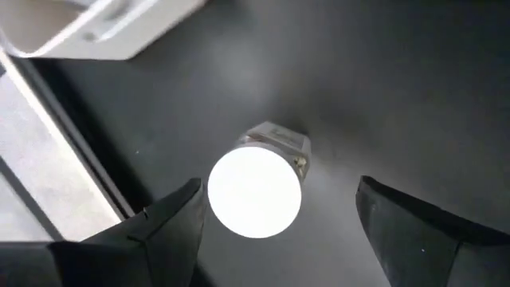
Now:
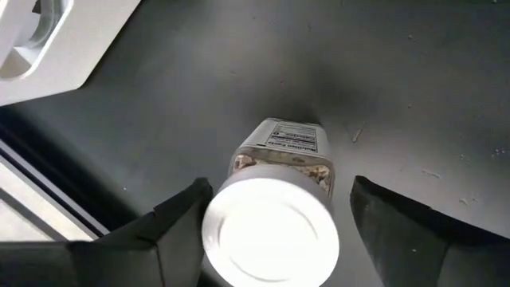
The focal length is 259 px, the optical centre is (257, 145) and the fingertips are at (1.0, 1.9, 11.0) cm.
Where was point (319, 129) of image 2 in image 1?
[306, 139]
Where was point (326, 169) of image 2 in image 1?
[304, 161]
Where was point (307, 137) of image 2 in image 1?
[296, 140]
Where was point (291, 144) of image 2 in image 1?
[286, 139]
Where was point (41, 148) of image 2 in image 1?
[78, 106]
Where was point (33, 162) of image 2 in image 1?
[73, 118]
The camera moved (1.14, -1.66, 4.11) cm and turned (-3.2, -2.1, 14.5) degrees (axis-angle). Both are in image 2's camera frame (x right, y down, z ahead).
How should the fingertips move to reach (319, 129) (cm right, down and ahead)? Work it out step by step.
Match in image 1: (306, 139)
Lens distortion: small
Without the rotation = (306, 139) rotated by (3.2, 2.1, -14.5) degrees = (311, 111)
Parallax in y = 111 - 129 = -18 px
Pixels from centre = 111 - 145 = -34 px
Depth = (focal length * move down - pixels from centre * move ahead) / parallax = (259 * (-1.66) - (-34) * 4.11) / (-18) = (-429.94 - (-139.74)) / (-18) = -290.2 / (-18) = 16.1 cm
Right of the camera = (x - centre x) * depth / focal length = (319 - 257) * 16.1 / 259 = 3.9 cm
Down from the camera = (y - centre y) * depth / focal length = (129 - 145) * 16.1 / 259 = -1.0 cm
Offset = (right, down, depth) - fingertips = (3.9, -1.0, 16.1) - (1.0, 1.9, 11.0) = (2.9, -2.9, 5.1) cm
Between the fingers? no
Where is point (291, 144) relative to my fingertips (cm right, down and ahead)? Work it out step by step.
Match in image 1: (286, 139)
Lens distortion: small
Without the rotation = (286, 139) rotated by (3.2, 2.1, -14.5) degrees = (291, 116)
Parallax in y = 116 - 144 = -28 px
Pixels from centre = 116 - 145 = -29 px
Depth = (focal length * move down - pixels from centre * move ahead) / parallax = (259 * (-1.66) - (-29) * 4.11) / (-28) = (-429.94 - (-119.19)) / (-28) = -310.75 / (-28) = 11.1 cm
Right of the camera = (x - centre x) * depth / focal length = (291 - 257) * 11.1 / 259 = 1.5 cm
Down from the camera = (y - centre y) * depth / focal length = (144 - 145) * 11.1 / 259 = 0.0 cm
Offset = (right, down, depth) - fingertips = (1.5, 0.0, 11.1) - (1.0, 1.9, 11.0) = (0.5, -1.9, 0.1) cm
Between the fingers? maybe
